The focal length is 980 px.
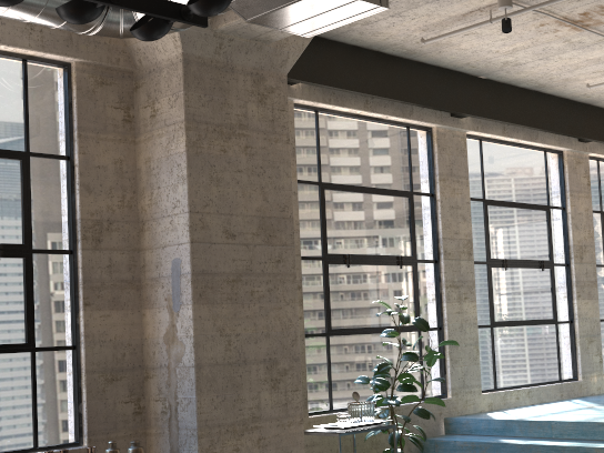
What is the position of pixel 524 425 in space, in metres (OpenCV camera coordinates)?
(1.88, 1.69, 8.17)

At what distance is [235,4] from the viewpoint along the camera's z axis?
5558 mm

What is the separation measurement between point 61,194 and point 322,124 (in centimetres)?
252

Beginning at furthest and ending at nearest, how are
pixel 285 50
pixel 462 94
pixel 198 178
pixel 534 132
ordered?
pixel 534 132 → pixel 462 94 → pixel 285 50 → pixel 198 178

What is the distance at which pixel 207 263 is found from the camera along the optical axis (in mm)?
6517

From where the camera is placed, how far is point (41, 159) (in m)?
6.53

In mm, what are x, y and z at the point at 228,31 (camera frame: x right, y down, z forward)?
(-489, -1304, 6716)

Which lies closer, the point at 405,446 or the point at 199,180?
the point at 199,180

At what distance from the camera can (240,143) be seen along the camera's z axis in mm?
6827

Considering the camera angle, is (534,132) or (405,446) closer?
(405,446)

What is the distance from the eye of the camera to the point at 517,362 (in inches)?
386

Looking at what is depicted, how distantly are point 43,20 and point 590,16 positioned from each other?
418cm

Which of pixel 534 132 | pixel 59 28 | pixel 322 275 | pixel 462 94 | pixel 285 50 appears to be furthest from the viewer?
pixel 534 132

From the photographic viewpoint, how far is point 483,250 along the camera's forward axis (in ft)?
31.5

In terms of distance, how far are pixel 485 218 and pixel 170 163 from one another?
13.4ft

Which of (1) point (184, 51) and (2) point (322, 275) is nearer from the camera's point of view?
(1) point (184, 51)

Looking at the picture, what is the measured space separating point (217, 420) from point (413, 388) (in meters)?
1.86

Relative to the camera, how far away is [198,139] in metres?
6.59

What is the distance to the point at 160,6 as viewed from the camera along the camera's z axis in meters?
3.83

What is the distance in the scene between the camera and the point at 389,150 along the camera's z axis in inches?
348

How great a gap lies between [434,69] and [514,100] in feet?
4.06

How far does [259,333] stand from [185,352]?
562 mm

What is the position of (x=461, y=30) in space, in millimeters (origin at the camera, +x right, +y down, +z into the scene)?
(1245, -1528, 7677)
